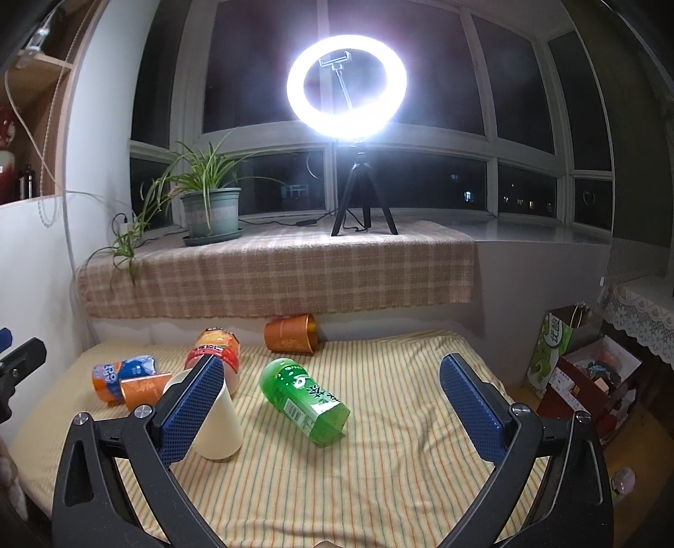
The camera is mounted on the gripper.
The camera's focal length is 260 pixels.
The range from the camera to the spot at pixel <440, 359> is 15.3 inches.
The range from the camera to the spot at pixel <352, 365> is 16.2 inches.
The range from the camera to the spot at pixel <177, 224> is 40.8 inches.
